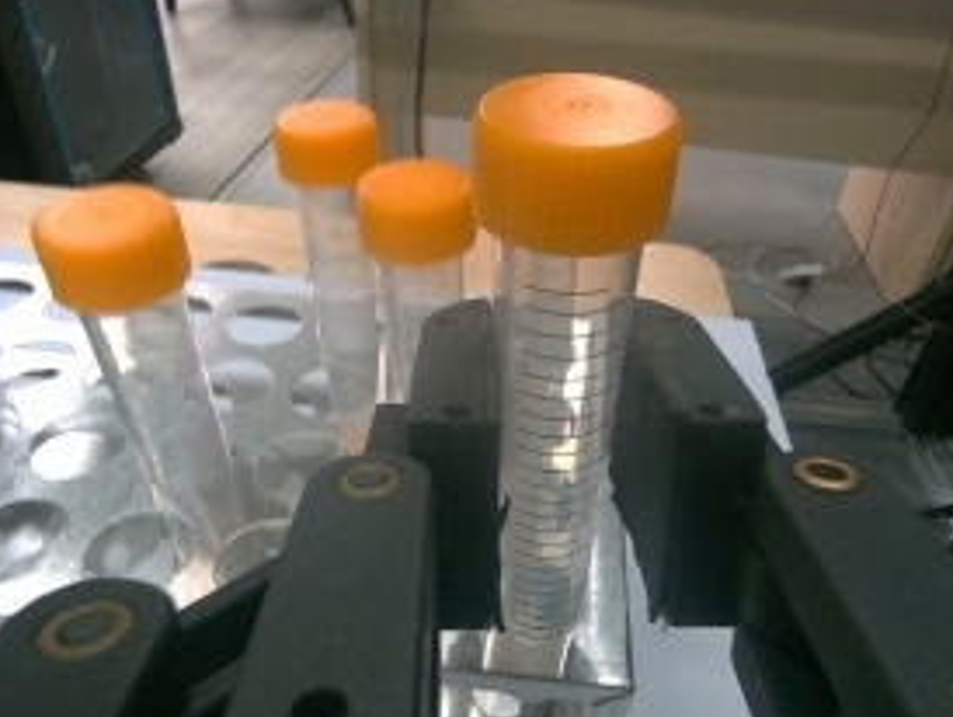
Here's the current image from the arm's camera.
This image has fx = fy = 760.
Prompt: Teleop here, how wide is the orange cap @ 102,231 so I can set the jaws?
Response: 2.0 centimeters

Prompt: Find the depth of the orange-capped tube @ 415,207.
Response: 12.9 centimeters

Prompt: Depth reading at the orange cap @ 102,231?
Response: 11.1 centimeters

